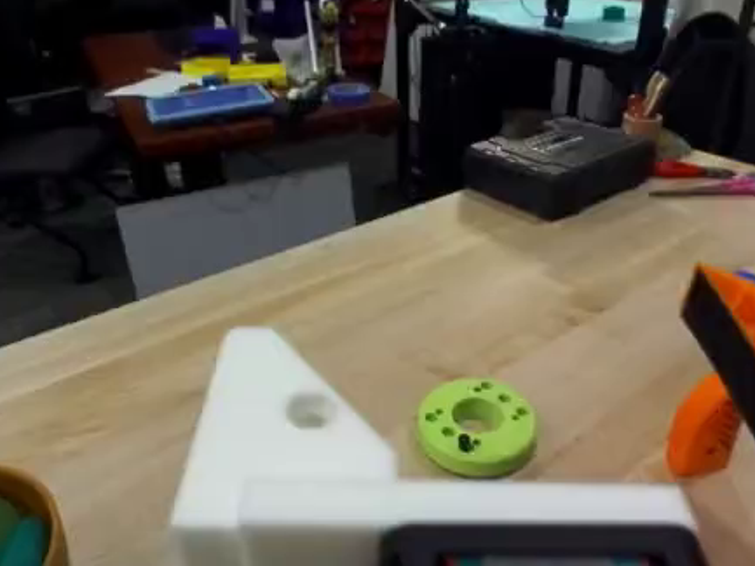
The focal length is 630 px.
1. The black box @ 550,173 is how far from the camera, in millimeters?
Depth: 790 mm.
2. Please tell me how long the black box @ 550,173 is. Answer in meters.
Probably 0.264 m.
